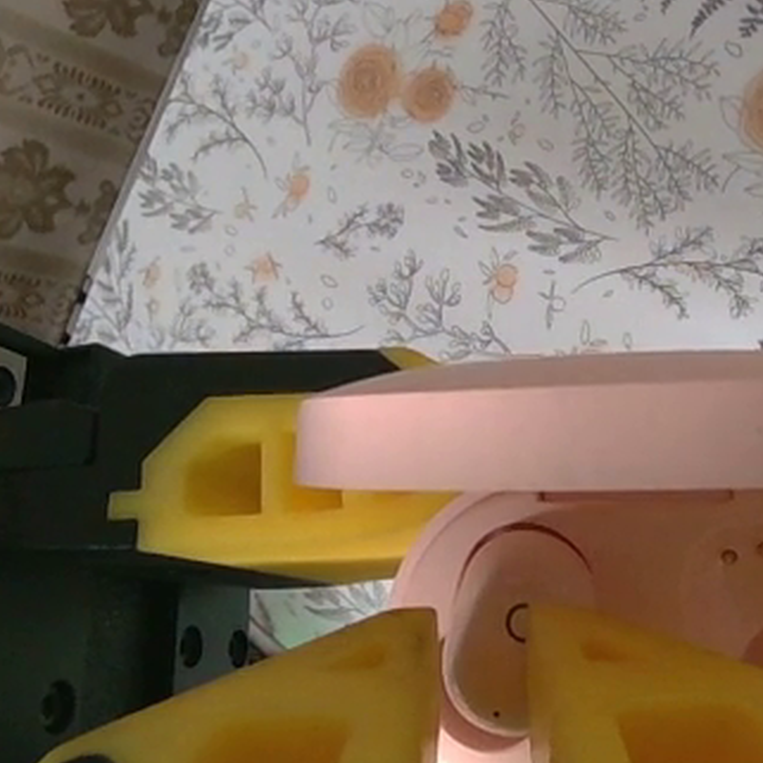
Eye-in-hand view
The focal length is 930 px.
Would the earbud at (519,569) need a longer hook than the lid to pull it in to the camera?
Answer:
Yes.
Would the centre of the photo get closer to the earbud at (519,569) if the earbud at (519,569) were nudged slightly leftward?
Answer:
Yes.
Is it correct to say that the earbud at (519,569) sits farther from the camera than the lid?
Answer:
Yes.
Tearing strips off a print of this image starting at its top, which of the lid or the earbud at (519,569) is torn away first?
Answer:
The lid.
